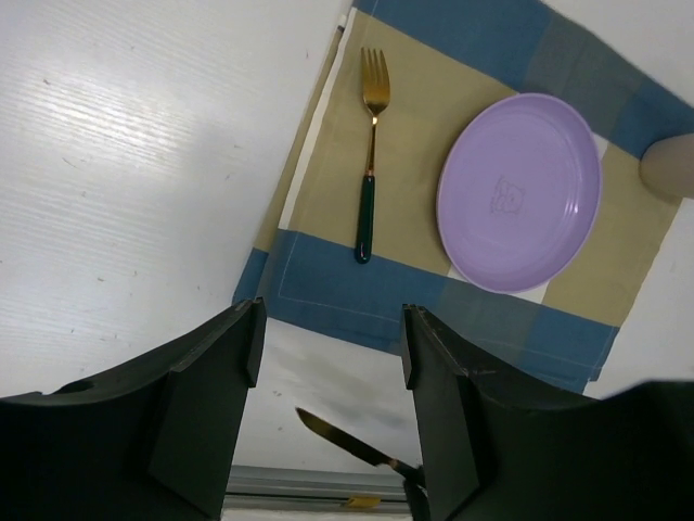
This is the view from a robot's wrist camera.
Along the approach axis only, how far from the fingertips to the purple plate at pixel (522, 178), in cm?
about 27.1 cm

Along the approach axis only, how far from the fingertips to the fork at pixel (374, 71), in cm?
about 27.8 cm

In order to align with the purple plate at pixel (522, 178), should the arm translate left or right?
right

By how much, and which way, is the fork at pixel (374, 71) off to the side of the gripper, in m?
right by 0.027 m

